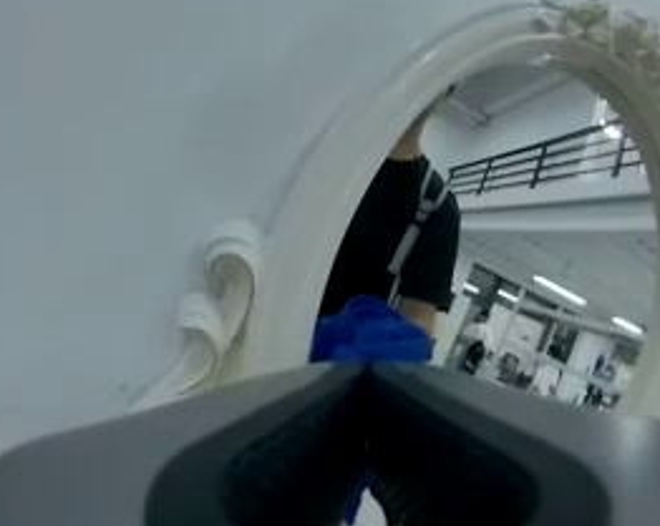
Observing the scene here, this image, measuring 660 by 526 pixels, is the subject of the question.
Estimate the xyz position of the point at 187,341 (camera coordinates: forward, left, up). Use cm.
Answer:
(29.1, 10.8, -6.2)

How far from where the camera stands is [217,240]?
282 millimetres

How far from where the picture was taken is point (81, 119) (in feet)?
0.875

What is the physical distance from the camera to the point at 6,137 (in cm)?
25.6

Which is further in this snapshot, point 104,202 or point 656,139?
point 656,139

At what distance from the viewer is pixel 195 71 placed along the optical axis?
0.913 ft

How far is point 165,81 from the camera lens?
0.275 m

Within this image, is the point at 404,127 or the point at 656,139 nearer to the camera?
the point at 404,127

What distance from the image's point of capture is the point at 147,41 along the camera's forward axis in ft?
0.877

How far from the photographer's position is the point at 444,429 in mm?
84

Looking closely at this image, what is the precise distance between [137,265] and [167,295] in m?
0.034

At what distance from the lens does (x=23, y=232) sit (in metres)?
0.268

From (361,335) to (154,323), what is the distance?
16.4 centimetres

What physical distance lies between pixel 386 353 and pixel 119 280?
0.697 feet

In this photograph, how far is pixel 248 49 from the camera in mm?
283

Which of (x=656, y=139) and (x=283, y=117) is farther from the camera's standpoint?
(x=656, y=139)

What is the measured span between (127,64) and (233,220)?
16.0 cm

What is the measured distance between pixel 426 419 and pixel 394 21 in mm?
332

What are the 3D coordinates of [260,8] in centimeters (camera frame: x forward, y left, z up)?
(27.9, 6.4, 21.7)

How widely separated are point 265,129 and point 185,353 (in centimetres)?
19.0

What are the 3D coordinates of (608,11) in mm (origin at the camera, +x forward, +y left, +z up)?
(288, -304, 259)
